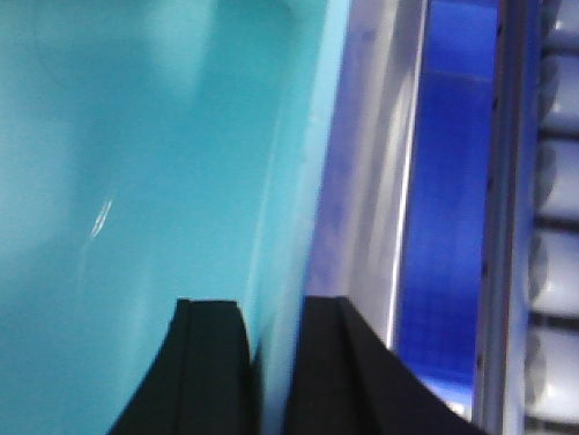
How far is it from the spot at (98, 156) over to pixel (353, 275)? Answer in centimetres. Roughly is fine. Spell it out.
Eleven centimetres
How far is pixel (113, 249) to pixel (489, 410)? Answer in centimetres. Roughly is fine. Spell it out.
Fifteen centimetres
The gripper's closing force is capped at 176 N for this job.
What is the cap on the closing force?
176 N
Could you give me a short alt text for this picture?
A blurry close-up of a smooth teal surface with a curved edge, next to a deep blue strip and a row of pale objects.
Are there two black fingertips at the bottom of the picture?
Yes, there are.
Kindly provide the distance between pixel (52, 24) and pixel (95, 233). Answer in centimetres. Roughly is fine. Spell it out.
Eight centimetres
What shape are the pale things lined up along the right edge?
They look rounded, with curved outlines.
